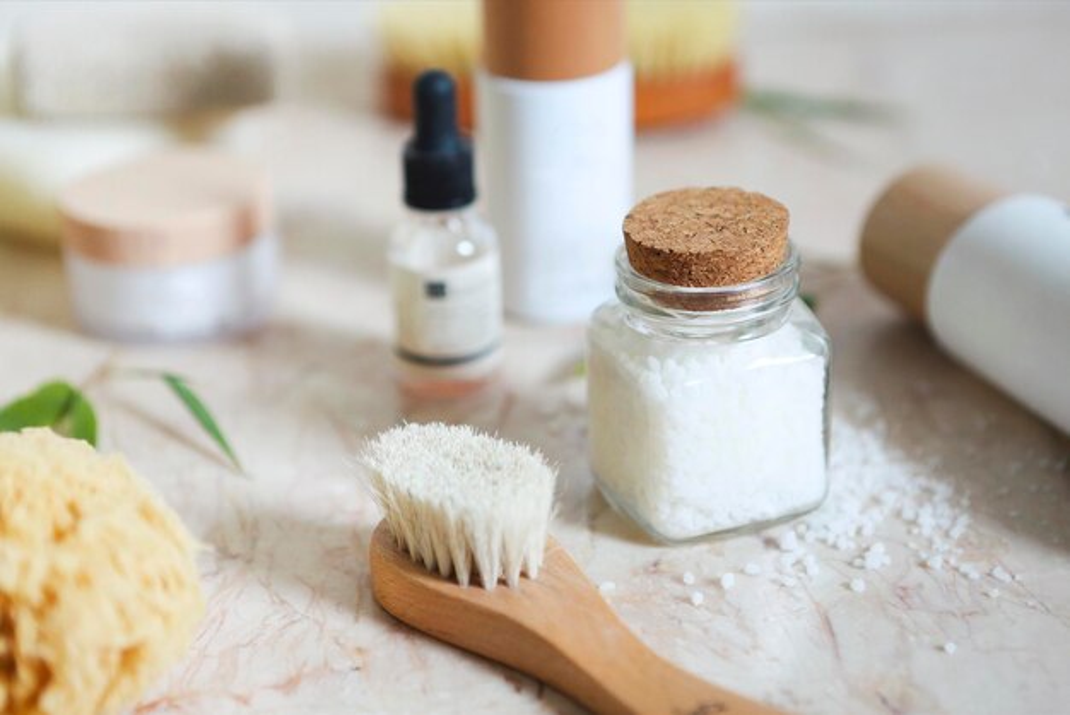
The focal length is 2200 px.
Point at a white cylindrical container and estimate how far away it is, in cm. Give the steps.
Position in the image: (170, 247)
Endpoints: (65, 260), (274, 235)
Apparent size = √((274 - 65)² + (260 - 235)²) = 210 px
True size ≈ 6.6 cm
Distance from the camera = focal length · true size / apparent size = 2200 · 6.6 / 210 = 69.1 cm
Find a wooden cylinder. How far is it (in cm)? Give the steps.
Position in the image: (917, 230)
Endpoints: (879, 289), (954, 171)
Apparent size = √((954 - 879)² + (289 - 171)²) = 140 px
True size ≈ 4.2 cm
Distance from the camera = focal length · true size / apparent size = 2200 · 4.2 / 140 = 66.0 cm
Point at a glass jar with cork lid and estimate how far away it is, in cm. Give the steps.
Position in the image: (708, 370)
Endpoints: (705, 189), (708, 534)
Apparent size = √((708 - 705)² + (534 - 189)²) = 345 px
True size ≈ 9.0 cm
Distance from the camera = focal length · true size / apparent size = 2200 · 9.0 / 345 = 57.4 cm
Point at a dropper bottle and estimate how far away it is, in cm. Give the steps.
Position in the image: (445, 259)
Endpoints: (435, 70), (452, 395)
Apparent size = √((452 - 435)² + (395 - 70)²) = 325 px
True size ≈ 9.6 cm
Distance from the camera = focal length · true size / apparent size = 2200 · 9.6 / 325 = 65.0 cm
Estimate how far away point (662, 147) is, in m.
0.83
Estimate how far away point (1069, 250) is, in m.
0.62
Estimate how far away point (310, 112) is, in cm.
88.7
